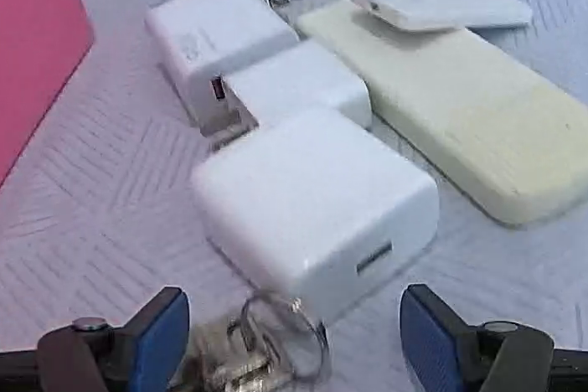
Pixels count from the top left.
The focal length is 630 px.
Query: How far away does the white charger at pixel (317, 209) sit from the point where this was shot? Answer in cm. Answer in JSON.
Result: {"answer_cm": 16.3}
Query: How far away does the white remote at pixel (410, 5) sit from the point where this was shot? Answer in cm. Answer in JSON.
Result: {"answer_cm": 23.6}
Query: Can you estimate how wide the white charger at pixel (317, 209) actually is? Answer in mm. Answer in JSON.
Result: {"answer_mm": 54}
